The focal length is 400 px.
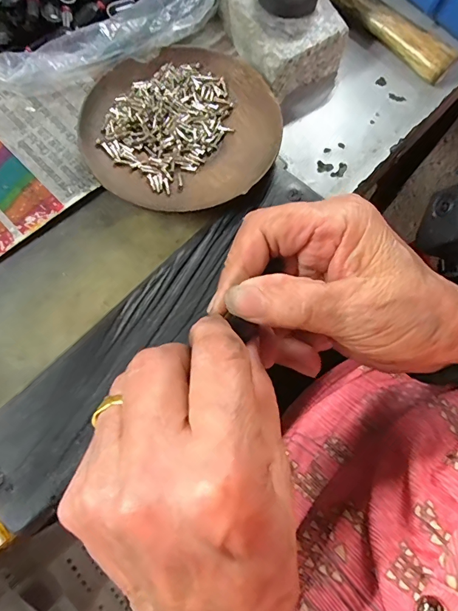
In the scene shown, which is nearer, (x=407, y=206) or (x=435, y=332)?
(x=435, y=332)

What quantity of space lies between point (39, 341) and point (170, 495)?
136 millimetres

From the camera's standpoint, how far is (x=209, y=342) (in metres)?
0.133

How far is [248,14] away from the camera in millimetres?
244

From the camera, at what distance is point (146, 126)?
0.234 metres

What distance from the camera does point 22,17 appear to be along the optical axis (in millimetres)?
251

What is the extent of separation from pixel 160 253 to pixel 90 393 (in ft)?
0.278

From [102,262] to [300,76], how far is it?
0.173 m

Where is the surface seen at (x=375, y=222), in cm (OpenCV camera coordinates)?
(6.1, -3.4, 16.4)

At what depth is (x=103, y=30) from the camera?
239 millimetres

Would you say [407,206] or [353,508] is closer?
[353,508]

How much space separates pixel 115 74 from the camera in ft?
0.790

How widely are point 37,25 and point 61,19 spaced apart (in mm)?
18

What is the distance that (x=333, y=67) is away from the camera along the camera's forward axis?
264mm

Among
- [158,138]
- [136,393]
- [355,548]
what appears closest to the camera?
[136,393]

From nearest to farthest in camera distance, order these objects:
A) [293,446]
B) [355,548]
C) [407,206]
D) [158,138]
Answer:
[355,548] → [158,138] → [293,446] → [407,206]

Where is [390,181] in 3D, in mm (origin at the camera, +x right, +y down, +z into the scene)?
(300, -229, 733)

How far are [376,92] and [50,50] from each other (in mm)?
210

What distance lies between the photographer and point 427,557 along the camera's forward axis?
15.7cm

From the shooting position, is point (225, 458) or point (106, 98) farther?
point (106, 98)

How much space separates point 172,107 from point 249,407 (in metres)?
0.195

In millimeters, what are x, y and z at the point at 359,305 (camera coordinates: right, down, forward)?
(51, 0, 154)

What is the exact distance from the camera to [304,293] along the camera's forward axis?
15.2 cm
